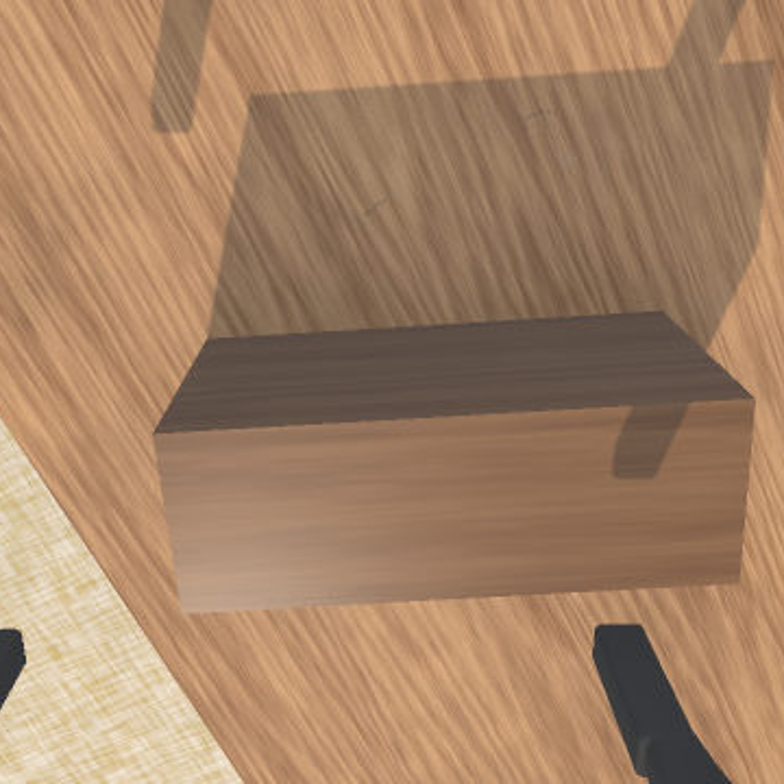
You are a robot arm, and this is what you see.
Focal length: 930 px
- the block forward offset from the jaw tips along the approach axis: 1.0 inches
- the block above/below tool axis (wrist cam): 0.9 inches up
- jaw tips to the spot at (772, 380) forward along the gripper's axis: 3.3 inches
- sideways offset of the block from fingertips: 1.1 inches right
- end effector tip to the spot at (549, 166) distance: 4.9 inches
